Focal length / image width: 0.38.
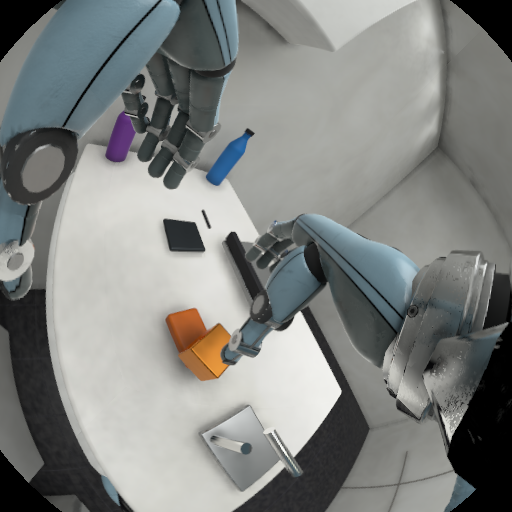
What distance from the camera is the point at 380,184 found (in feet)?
4.708

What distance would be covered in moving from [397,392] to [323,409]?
44.3 cm

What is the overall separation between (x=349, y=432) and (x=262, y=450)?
2.299 meters

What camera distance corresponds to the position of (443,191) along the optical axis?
4.080ft

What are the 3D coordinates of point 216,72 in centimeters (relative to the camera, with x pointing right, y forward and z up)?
(-1.6, 5.3, 7.5)

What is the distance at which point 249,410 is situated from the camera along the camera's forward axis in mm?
237

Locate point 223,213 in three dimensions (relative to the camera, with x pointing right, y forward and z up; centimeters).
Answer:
(-9.5, 55.0, 12.4)

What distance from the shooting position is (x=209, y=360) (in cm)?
19.9

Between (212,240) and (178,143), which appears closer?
(178,143)

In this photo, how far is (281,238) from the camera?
198mm

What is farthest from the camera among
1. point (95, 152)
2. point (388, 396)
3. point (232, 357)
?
point (388, 396)

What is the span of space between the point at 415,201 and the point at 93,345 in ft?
7.818

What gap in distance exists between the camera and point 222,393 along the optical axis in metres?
0.244

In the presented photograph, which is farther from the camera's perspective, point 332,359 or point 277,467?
point 332,359

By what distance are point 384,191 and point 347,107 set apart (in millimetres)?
1370

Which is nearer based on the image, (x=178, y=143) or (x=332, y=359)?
(x=178, y=143)

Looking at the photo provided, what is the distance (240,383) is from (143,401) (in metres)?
0.161

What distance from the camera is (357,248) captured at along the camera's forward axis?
74 millimetres

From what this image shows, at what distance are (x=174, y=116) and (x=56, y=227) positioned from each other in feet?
1.413

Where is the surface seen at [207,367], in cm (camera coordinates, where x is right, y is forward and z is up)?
(-5.6, 19.3, -12.8)

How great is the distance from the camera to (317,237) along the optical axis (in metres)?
0.107

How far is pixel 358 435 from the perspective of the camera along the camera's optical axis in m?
1.377

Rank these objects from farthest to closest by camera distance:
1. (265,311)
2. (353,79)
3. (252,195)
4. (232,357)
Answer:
(252,195)
(353,79)
(232,357)
(265,311)
